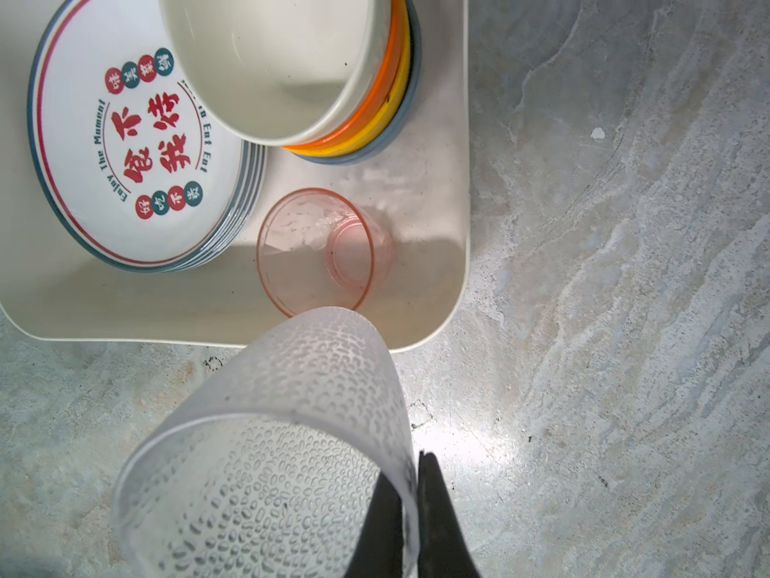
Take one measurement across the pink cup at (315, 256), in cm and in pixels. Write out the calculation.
True span ~ 10.4 cm
Edges: (265, 221), (368, 294)
Span in the image = sqrt((368 - 265)**2 + (294 - 221)**2) = 126 px
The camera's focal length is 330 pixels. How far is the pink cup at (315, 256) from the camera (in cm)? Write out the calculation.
Distance from the camera = focal length * true span / span in the image = 330 * 10.4 / 126 = 27.2 cm
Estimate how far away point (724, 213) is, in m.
0.210
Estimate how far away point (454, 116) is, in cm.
23.4
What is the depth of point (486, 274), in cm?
24.5
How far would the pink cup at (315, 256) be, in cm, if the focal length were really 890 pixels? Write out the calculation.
Distance from the camera = focal length * true span / span in the image = 890 * 10.4 / 126 = 73.5 cm
